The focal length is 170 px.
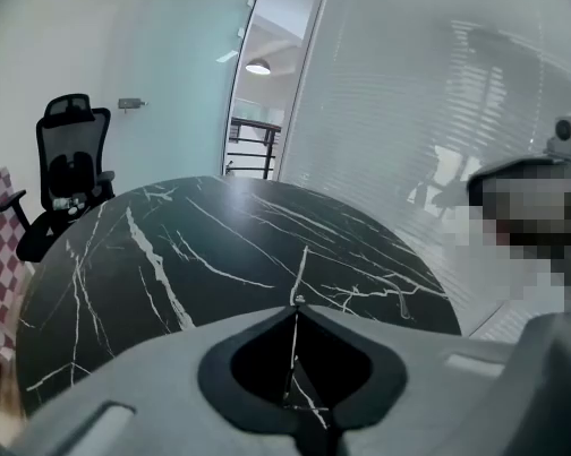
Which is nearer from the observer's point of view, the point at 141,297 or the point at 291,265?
the point at 141,297

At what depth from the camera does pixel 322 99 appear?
0.63m

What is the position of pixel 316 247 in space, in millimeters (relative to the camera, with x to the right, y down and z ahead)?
(61, 38, 334)

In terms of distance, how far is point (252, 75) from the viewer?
264.1cm

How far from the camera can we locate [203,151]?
1.45m

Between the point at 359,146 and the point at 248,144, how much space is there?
1.81 meters

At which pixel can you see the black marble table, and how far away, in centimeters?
(162,246), 25.3 centimeters

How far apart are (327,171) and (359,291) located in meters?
0.57

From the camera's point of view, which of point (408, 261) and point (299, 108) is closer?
point (408, 261)

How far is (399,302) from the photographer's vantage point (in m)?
0.24

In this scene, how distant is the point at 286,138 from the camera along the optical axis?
83.3 cm

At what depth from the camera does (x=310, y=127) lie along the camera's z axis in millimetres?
711

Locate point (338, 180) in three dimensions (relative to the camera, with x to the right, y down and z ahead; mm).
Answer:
(215, -196, 669)

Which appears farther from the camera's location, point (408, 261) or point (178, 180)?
point (178, 180)

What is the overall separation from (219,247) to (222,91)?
5.344 feet

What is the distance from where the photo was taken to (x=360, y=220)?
19.63 inches

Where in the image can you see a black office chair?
(68, 166)

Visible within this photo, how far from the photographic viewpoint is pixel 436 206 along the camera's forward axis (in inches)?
16.23

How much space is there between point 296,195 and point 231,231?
1.008ft
